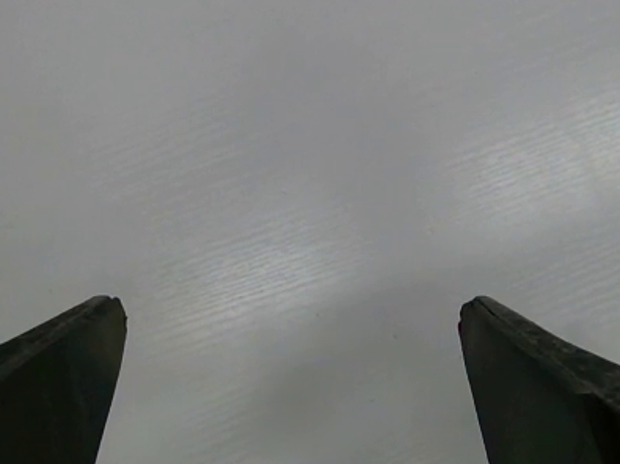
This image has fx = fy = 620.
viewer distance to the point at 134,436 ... 0.29 m
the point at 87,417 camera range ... 0.13 m
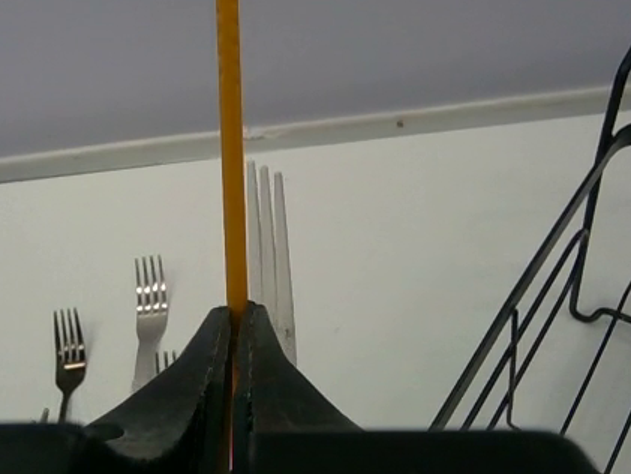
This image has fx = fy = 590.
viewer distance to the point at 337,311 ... 0.43 m
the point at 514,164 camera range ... 0.49 m
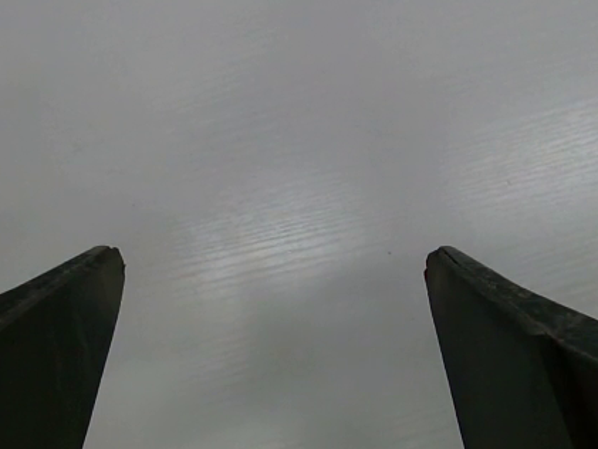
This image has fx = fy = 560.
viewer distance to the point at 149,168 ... 0.28 m
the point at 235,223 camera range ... 0.28 m
